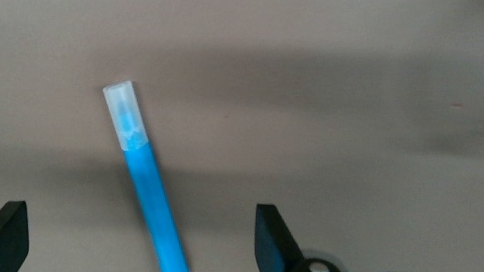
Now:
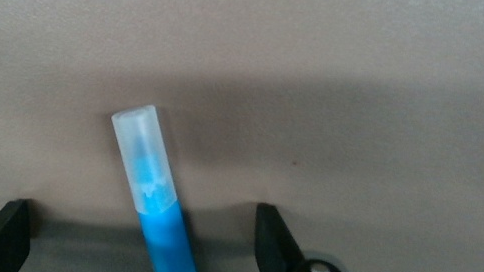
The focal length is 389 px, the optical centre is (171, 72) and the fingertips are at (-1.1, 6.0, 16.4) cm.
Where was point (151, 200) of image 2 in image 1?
[130, 141]
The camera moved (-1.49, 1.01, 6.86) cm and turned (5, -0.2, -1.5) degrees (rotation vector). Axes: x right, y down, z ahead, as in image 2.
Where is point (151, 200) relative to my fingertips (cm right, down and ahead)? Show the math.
Match in image 1: (130, 141)
Lens distortion: small
With the camera's turn undone = (130, 141) rotated by (-5, 0.2, 1.5) degrees = (128, 176)
Disparity in y = 176 - 200 = -24 px
Pixels from centre = 176 - 72 = 104 px
Depth = (focal length · move down - pixels from centre · move ahead) / disparity = (389 · 1.01 - 104 · 6.86) / (-24) = (392.89 - 713.44) / (-24) = -320.55 / (-24) = 13.4 cm
Right of the camera = (x - centre x) · depth / focal length = (151 - 171) · 13.4 / 389 = -0.7 cm
Down from the camera = (y - centre y) · depth / focal length = (200 - 72) · 13.4 / 389 = 4.4 cm
From the fingertips = (right, down, depth) - fingertips = (-0.7, 4.4, 13.4) - (-1.1, 6.0, 16.4) = (0.4, -1.6, -3.0) cm
Would the fingertips close on that exact spot? no
